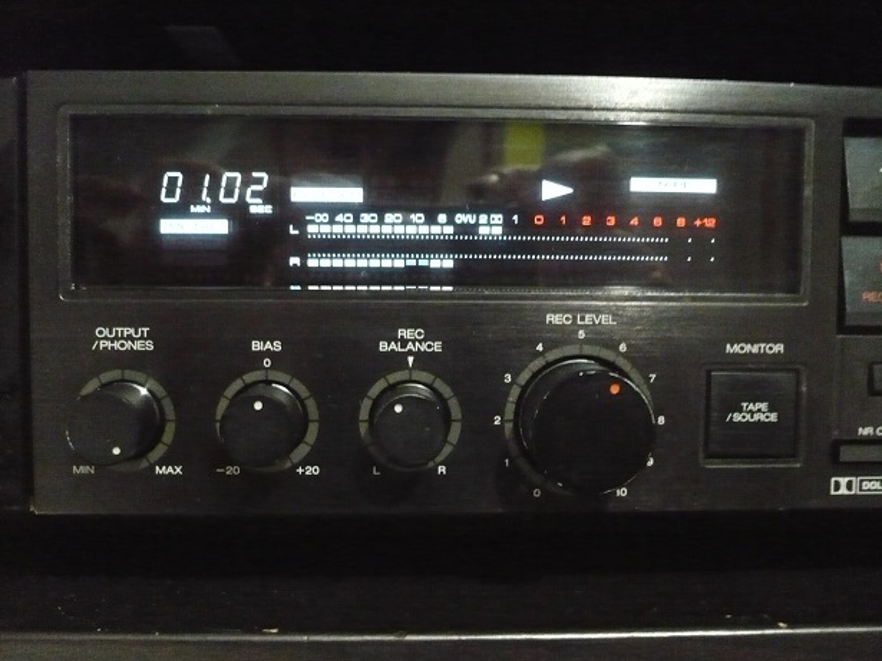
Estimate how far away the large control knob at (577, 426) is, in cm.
20.1
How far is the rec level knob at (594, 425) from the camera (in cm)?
20.1
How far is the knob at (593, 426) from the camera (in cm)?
20.1
